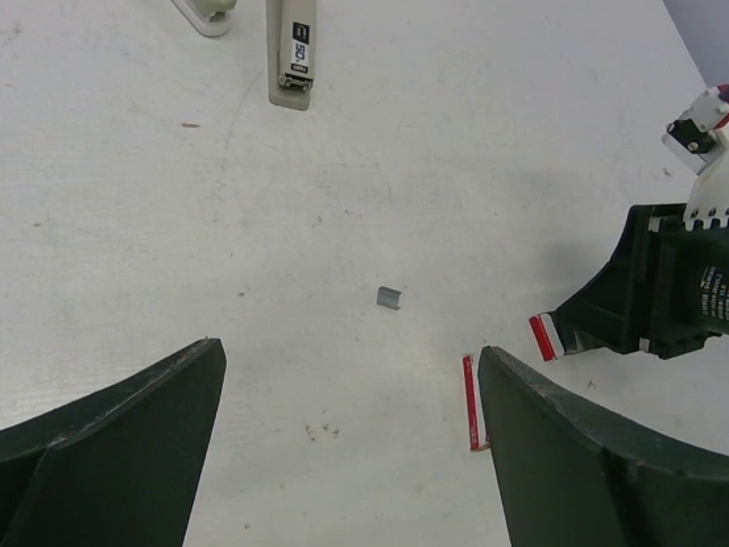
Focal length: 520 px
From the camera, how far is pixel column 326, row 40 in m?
0.461 m.
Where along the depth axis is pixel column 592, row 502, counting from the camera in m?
0.072 m.
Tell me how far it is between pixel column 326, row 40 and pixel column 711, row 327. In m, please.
0.372 m.
